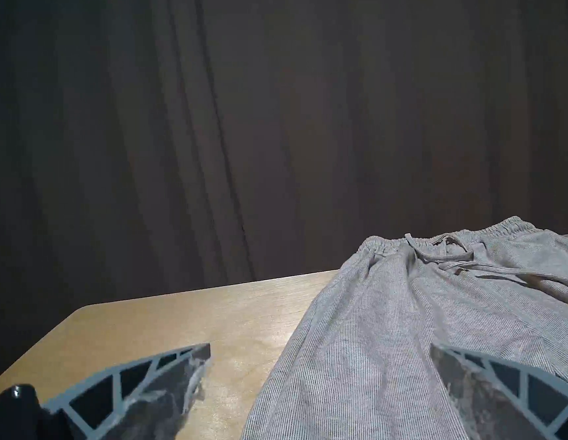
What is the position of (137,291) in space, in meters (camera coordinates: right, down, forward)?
(-0.559, 0.260, 1.213)

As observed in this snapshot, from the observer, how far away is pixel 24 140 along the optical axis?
112.5 centimetres

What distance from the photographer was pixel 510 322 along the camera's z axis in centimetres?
24.2

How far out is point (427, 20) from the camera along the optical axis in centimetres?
92.5

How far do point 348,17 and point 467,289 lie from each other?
3.109 ft

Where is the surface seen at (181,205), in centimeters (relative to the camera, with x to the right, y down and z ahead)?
(-34.8, -5.3, 112.1)

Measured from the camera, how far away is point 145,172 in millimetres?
1108

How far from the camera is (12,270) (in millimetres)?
1255

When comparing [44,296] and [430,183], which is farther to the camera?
[44,296]

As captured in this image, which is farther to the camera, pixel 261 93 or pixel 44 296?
pixel 44 296

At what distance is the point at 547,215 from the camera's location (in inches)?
38.72

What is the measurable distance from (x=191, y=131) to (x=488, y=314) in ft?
3.299

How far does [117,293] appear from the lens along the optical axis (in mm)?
1223

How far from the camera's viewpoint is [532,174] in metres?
0.963

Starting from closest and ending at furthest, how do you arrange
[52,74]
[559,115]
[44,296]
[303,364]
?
[303,364], [559,115], [52,74], [44,296]

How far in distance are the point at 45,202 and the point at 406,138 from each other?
1.302 meters

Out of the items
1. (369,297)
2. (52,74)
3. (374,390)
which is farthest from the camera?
(52,74)

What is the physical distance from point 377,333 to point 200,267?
97.2 cm

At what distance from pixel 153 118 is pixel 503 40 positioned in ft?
3.742

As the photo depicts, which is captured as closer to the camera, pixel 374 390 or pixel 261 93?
pixel 374 390

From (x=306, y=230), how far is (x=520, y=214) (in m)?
0.764

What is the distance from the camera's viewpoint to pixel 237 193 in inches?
43.65

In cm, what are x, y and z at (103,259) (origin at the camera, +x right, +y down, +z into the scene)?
(-67.3, 13.6, 119.4)
